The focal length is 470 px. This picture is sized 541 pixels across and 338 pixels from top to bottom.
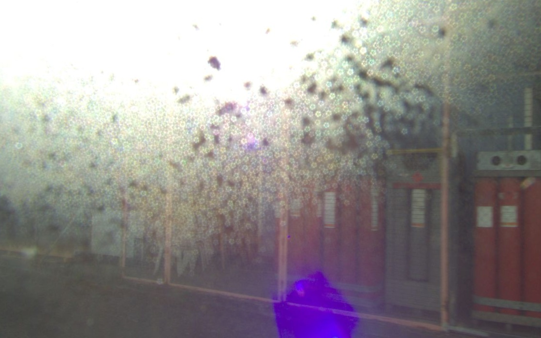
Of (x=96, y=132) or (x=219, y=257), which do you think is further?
(x=96, y=132)

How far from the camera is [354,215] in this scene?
5688mm

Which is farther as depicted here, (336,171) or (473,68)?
(473,68)

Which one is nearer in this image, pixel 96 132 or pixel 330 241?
pixel 330 241

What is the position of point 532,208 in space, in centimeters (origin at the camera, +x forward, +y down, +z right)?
(485, 39, 267)

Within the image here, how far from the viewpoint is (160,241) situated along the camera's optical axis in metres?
7.90

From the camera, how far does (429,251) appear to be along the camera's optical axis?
5232 mm

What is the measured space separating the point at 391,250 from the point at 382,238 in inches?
8.0

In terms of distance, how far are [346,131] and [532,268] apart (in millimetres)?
3454

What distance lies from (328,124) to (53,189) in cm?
1193

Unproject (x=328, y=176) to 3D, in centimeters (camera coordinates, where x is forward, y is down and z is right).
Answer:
(591, 9, 72)

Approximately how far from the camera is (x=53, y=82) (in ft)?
55.6

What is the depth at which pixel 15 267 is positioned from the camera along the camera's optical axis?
333 inches

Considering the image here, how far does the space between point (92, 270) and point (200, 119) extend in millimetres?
13020

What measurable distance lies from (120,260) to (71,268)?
1.45m

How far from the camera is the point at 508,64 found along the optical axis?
12.3m

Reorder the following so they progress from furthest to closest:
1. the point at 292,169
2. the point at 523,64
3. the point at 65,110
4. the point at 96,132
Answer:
1. the point at 96,132
2. the point at 65,110
3. the point at 523,64
4. the point at 292,169

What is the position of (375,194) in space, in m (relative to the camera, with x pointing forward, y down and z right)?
(5.52, 0.29, 1.22)

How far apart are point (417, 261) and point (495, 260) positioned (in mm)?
828

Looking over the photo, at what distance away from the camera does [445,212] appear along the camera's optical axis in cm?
493

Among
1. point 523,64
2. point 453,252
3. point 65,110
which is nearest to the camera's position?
point 453,252

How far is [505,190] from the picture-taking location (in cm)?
500

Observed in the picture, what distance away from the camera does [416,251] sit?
17.9ft
